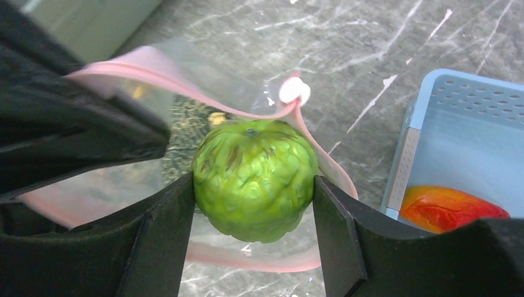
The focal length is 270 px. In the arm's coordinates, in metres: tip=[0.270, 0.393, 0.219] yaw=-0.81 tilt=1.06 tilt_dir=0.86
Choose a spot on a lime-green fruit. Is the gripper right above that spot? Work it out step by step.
Lime-green fruit: pixel (255, 162)
Where the gripper would land: (256, 180)
Error right in the picture ~ 0.004 m
Error up in the picture ~ 0.007 m
Picture right, in the arm's axes = (cos(yaw), sin(yaw)) = (cos(-0.81), sin(-0.81)) = (0.689, -0.724)
Picture up, in the arm's axes = (-sin(yaw), cos(yaw)) = (0.724, 0.689)
Move = error right * picture right + error up * picture up = 0.004 * (0.689, -0.724) + 0.007 * (0.724, 0.689) = (0.008, 0.002) m
Goal = tip + move = (0.270, 0.393) + (0.008, 0.002) = (0.278, 0.395) m
Length of the move = sqrt(0.008**2 + 0.002**2) = 0.008 m
Lined up (within 0.02 m)? 0.008 < 0.02, so yes
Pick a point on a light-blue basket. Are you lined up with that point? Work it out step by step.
Light-blue basket: pixel (459, 153)
Where the gripper would land: (256, 180)
Error right in the picture ~ 0.204 m
Error up in the picture ~ 0.042 m
Picture right, in the arm's axes = (cos(yaw), sin(yaw)) = (cos(-0.81), sin(-0.81)) = (0.689, -0.724)
Picture up, in the arm's axes = (-sin(yaw), cos(yaw)) = (0.724, 0.689)
Move = error right * picture right + error up * picture up = 0.204 * (0.689, -0.724) + 0.042 * (0.724, 0.689) = (0.171, -0.119) m
Goal = tip + move = (0.270, 0.393) + (0.171, -0.119) = (0.441, 0.274) m
Length of the move = sqrt(0.171**2 + (-0.119)**2) = 0.208 m
Lined up (within 0.02 m)? 0.208 >= 0.02, so no
